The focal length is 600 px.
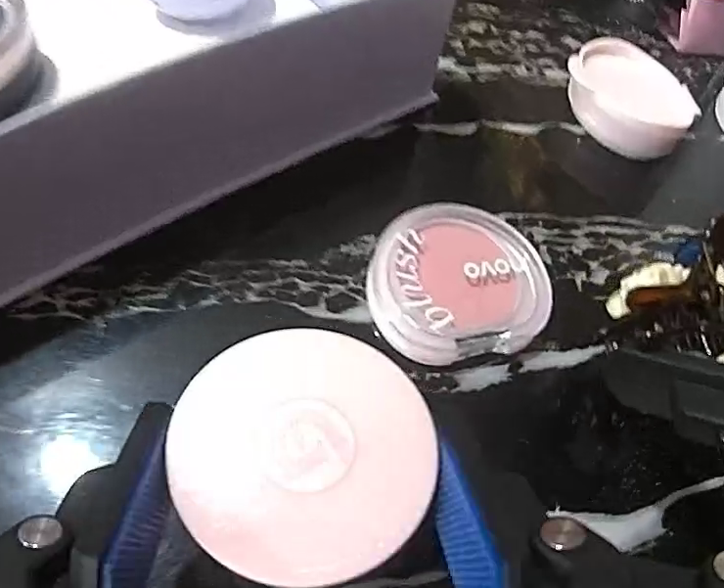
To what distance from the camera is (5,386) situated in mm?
144

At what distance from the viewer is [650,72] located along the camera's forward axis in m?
0.239

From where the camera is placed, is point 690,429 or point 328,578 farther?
point 690,429

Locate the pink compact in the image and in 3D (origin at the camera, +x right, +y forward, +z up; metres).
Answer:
(301, 457), at (-0.010, 0.103, -0.029)

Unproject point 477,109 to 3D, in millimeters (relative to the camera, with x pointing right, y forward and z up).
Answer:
(48, 234, 74)

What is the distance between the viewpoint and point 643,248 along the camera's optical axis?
20.8 cm

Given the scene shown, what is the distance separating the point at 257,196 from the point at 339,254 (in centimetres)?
3.4

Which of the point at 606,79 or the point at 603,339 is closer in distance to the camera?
the point at 603,339

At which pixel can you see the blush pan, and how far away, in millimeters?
[456, 283], 174 millimeters

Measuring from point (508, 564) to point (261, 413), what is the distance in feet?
0.167

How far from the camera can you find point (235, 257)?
0.178 metres

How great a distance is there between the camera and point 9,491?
13.0 cm

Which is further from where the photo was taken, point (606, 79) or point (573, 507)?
point (606, 79)

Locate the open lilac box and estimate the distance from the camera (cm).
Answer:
[167, 149], 15.8 cm

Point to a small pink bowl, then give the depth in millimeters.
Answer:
[632, 97], 230 millimeters

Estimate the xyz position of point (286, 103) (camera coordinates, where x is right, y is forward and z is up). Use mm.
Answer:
(-23, 177, 58)

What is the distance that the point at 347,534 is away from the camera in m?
0.098

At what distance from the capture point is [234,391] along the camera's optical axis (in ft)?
0.354

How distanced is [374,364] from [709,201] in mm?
198

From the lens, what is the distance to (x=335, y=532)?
0.097 metres

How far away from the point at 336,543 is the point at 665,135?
207 mm
